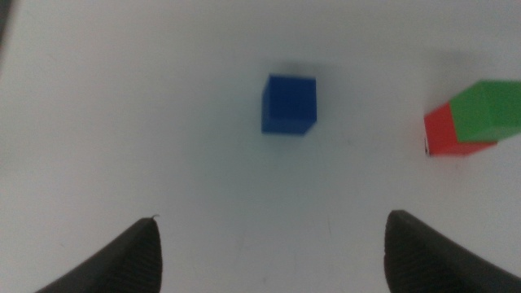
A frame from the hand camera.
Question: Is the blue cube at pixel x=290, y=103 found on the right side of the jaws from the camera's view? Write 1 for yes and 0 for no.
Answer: 1

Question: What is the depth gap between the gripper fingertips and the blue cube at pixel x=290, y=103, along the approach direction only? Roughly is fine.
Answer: 27 centimeters

